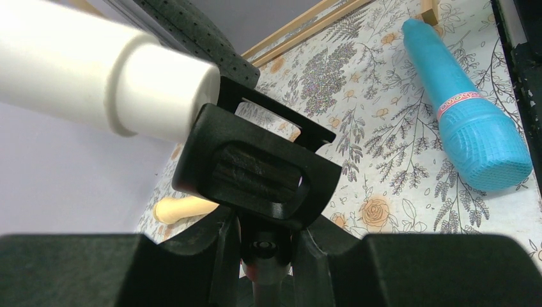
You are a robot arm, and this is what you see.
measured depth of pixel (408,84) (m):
0.306
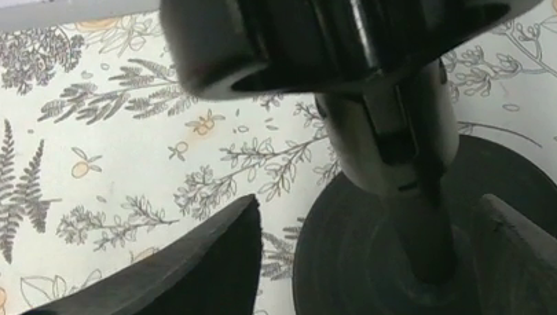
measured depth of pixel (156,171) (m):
0.288
